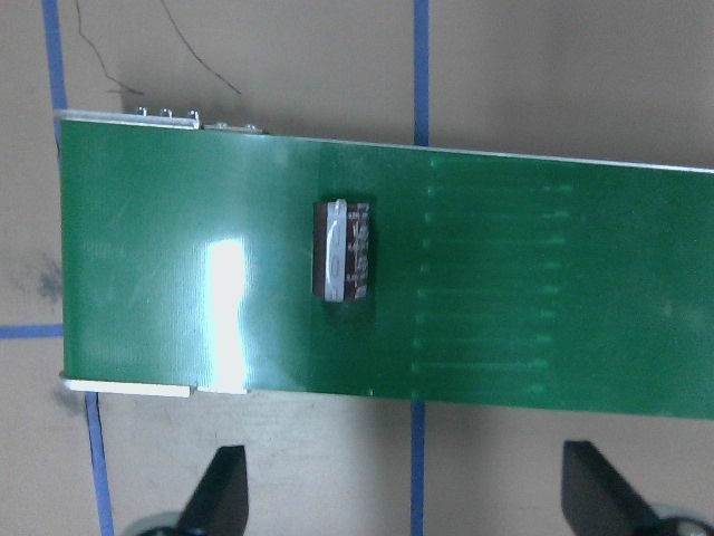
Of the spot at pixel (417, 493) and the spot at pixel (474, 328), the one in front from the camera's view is the spot at pixel (474, 328).
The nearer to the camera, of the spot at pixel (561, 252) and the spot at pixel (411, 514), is the spot at pixel (561, 252).
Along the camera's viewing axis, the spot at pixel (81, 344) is 30 centimeters out.
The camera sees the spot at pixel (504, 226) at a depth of 29 centimeters.
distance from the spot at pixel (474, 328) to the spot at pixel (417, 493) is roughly 17 centimeters
